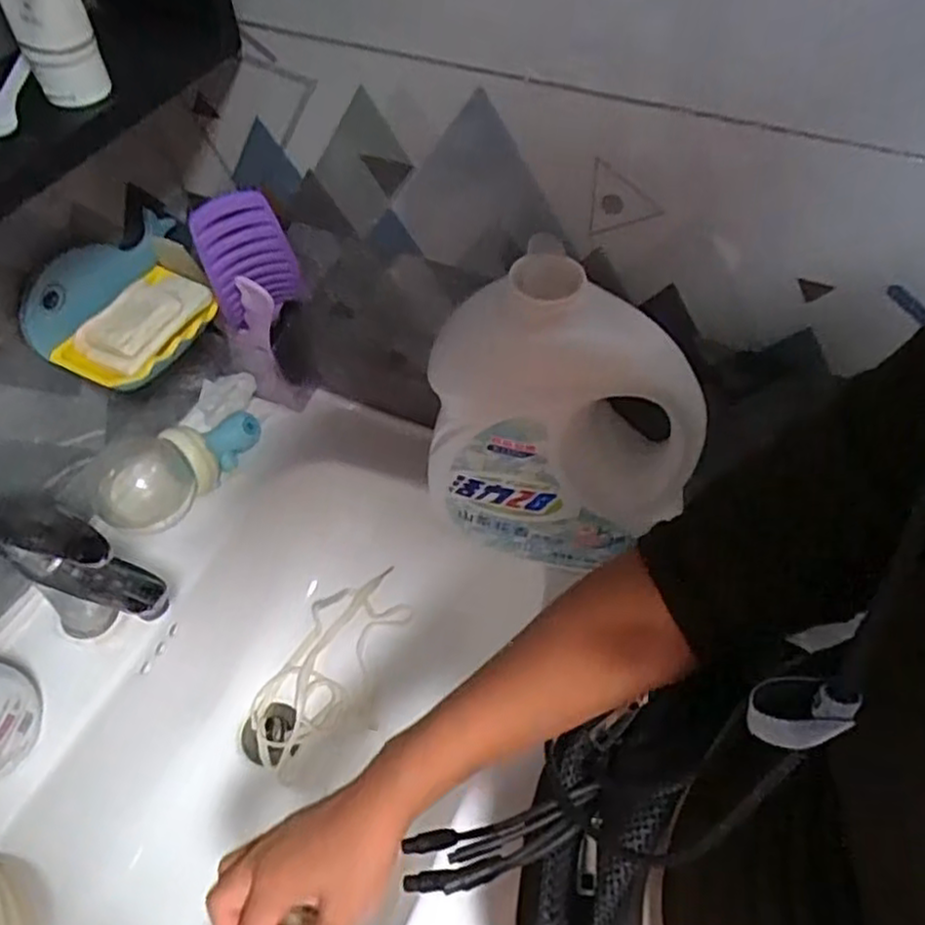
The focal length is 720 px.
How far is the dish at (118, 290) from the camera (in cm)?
57.2
